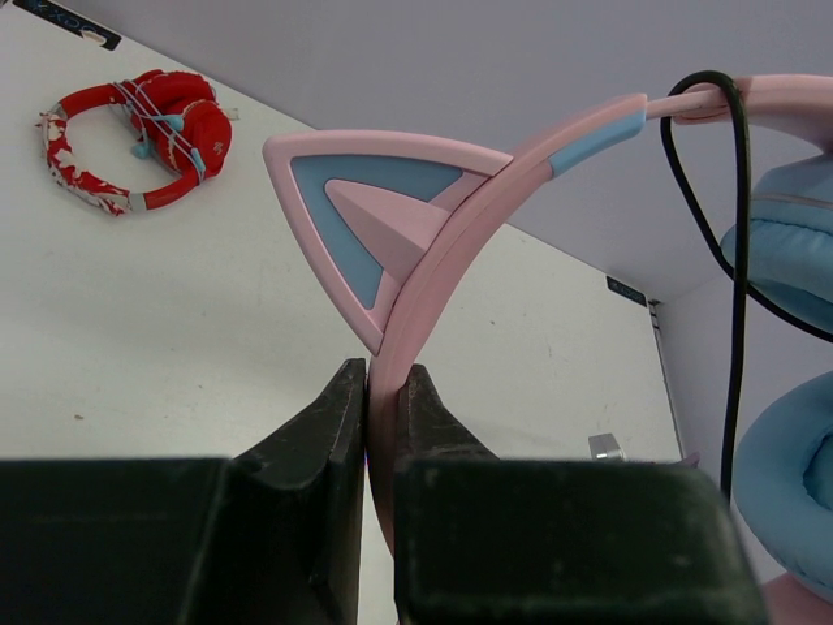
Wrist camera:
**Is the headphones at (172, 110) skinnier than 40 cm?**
yep

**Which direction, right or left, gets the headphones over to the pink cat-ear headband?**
right

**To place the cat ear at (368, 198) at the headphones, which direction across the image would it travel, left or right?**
left

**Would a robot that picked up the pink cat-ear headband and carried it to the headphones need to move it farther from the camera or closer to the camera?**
farther

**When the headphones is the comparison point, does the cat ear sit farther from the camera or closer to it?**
closer

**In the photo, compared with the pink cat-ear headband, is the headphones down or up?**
up

